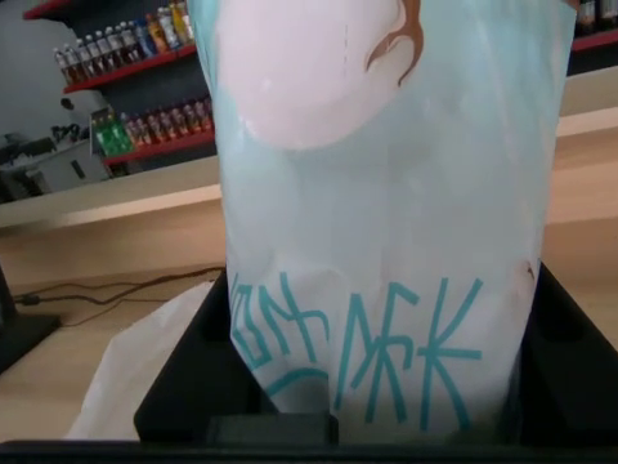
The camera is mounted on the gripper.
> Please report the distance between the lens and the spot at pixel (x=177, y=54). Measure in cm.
About 193.8cm
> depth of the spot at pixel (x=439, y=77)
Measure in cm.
About 5.9cm
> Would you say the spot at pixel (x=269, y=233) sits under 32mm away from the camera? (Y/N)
N
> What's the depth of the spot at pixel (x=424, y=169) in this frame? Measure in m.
About 0.062m
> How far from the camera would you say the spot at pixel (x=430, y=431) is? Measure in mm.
About 71mm
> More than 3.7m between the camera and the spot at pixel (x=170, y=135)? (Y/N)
N
